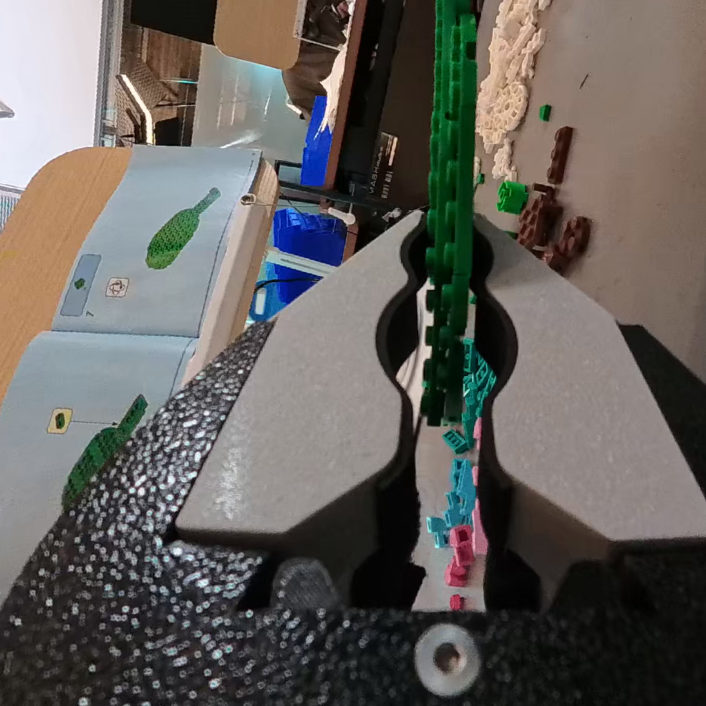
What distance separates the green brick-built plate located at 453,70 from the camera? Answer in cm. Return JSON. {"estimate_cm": 10.7}
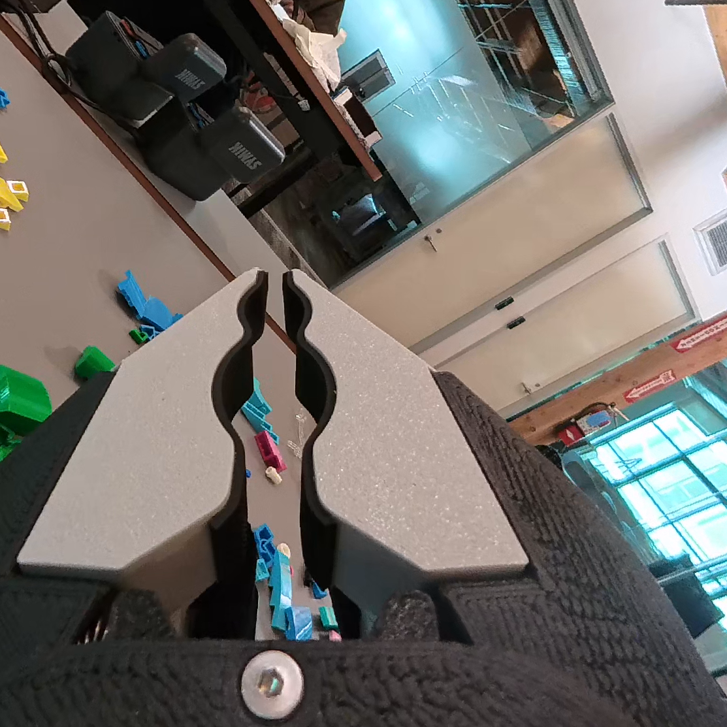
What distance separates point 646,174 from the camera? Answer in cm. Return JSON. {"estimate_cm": 424.2}
